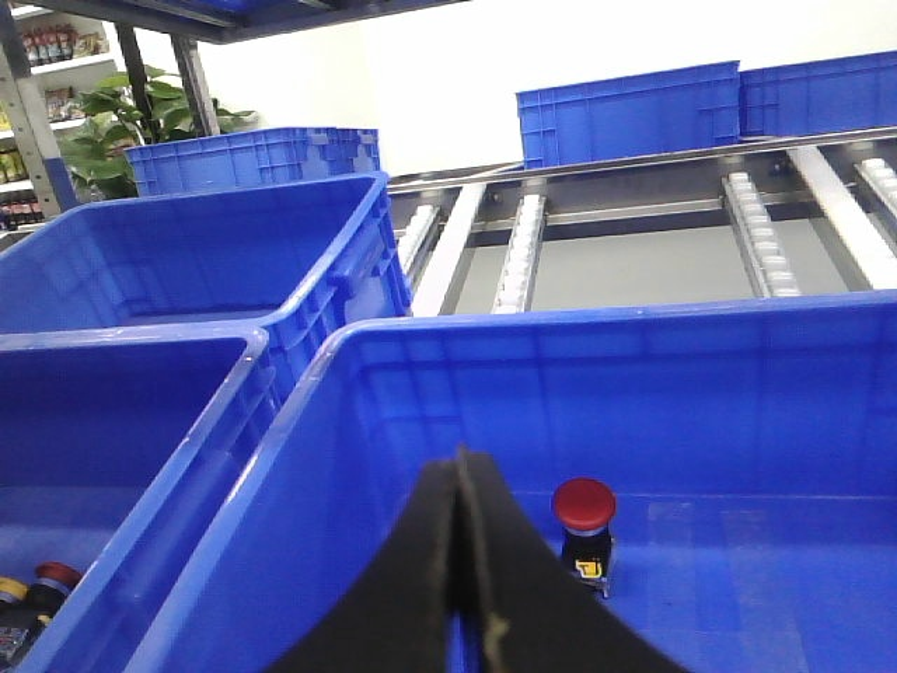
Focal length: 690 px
Would the like blue crate seen at (295, 260) be left of centre in a horizontally flipped copy of this image?
Answer:
no
If the robot turned its wrist camera as little as possible so that the like blue crate seen at (295, 260) ended up dead centre, would it turn left or right?
Answer:
left
